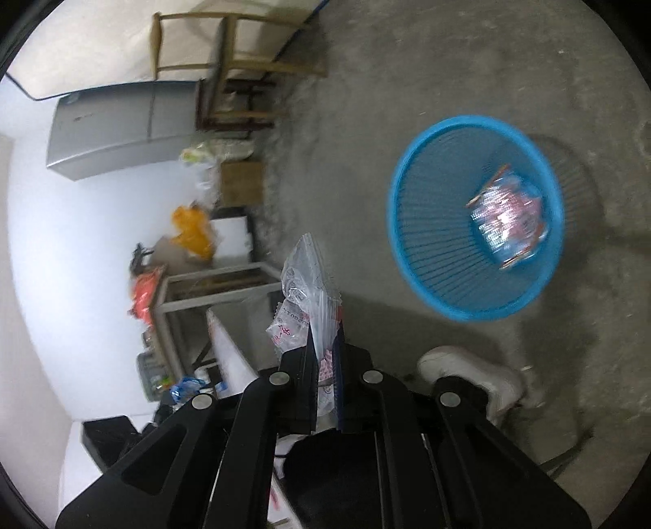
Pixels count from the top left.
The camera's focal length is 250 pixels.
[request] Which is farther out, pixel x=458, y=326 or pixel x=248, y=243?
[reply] Pixel x=248, y=243
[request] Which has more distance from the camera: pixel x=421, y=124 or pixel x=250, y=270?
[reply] Pixel x=250, y=270
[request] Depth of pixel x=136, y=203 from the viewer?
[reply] 173.4 cm
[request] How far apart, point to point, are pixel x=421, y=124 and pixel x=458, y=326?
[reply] 49.0 cm
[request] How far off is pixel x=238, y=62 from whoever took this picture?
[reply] 58.7 cm
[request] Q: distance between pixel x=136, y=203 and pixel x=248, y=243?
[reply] 119.3 cm
